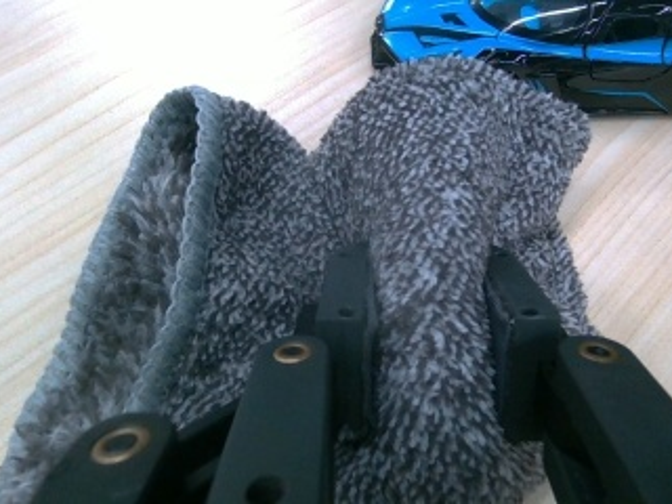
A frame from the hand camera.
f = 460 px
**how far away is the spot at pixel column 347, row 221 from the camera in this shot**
Maybe 93 mm.

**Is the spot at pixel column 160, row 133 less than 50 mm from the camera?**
No.

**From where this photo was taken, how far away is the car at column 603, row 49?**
Looks like 131 mm.

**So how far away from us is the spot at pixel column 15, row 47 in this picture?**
The spot at pixel column 15, row 47 sits about 180 mm away.

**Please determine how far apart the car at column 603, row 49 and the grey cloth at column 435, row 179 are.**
Best guess: 98 mm.

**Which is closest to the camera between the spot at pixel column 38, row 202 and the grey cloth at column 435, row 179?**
Going with the grey cloth at column 435, row 179.

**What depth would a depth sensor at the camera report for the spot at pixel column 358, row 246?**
Around 85 mm.

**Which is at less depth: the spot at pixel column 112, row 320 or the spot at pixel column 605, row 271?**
The nearer one is the spot at pixel column 112, row 320.

